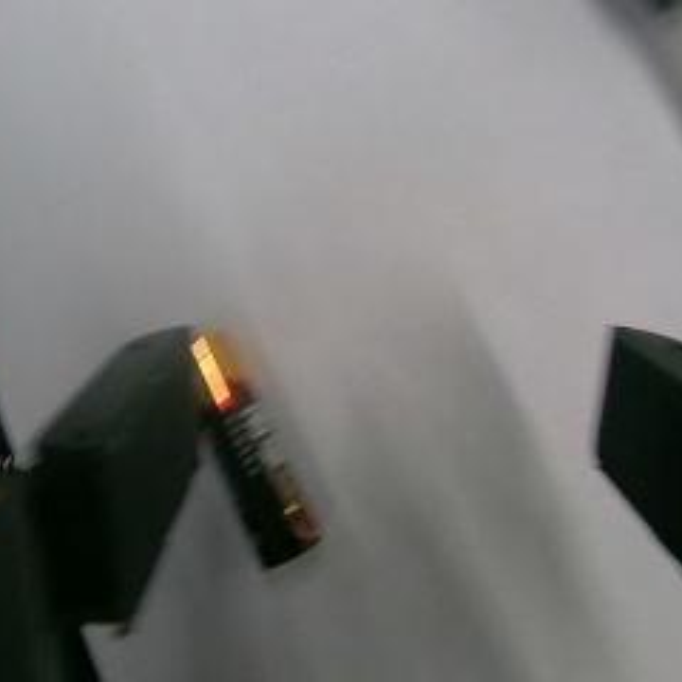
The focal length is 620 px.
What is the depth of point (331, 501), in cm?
13.7
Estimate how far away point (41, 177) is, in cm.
14.7
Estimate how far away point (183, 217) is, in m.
0.14
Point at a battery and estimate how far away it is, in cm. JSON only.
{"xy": [277, 518], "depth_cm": 12.7}
